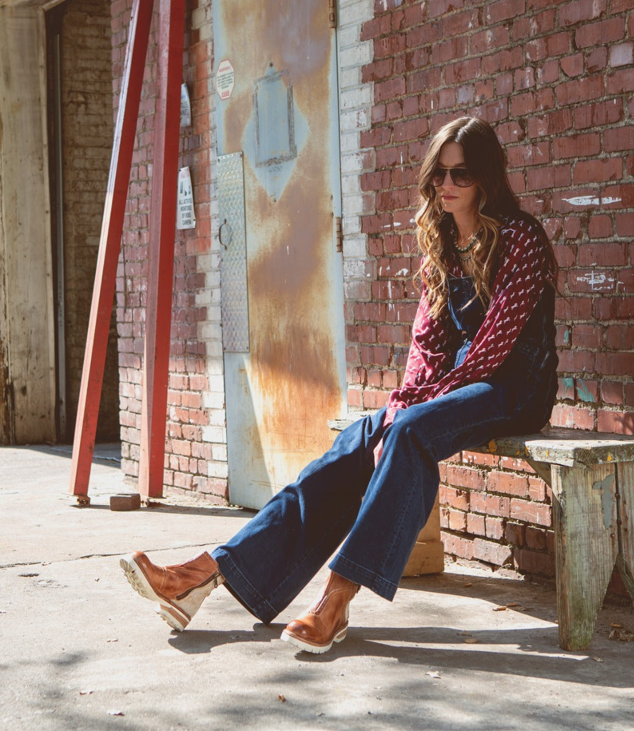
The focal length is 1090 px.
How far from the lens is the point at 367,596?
3795mm

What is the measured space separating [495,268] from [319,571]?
4.82 feet

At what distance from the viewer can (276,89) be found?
5.17 m

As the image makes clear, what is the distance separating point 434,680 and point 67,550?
222 centimetres

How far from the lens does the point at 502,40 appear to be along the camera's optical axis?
3.92m

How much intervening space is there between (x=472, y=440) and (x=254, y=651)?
88cm

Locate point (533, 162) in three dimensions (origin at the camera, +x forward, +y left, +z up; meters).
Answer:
(3.81, -0.76, 0.71)

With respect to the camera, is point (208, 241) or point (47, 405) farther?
point (47, 405)

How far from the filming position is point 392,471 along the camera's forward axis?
305 centimetres

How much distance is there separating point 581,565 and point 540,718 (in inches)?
24.4

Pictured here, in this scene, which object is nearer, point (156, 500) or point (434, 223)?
point (434, 223)

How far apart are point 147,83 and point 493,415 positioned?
12.3 feet

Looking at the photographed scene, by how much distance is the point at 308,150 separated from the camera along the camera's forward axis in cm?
496

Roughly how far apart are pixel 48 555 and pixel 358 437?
1.79m

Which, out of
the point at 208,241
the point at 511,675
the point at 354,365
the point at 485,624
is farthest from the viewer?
the point at 208,241

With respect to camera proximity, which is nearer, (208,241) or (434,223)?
(434,223)

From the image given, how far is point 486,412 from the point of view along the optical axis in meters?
3.20

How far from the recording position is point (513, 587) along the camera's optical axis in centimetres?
390

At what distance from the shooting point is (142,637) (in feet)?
10.8

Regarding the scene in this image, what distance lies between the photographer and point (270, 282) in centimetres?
528

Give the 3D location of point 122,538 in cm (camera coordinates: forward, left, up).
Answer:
(483, 86, -77)

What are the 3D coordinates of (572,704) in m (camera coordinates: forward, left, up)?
(2.66, -0.62, -0.83)

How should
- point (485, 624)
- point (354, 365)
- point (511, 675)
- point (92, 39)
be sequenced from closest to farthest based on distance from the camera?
point (511, 675) → point (485, 624) → point (354, 365) → point (92, 39)
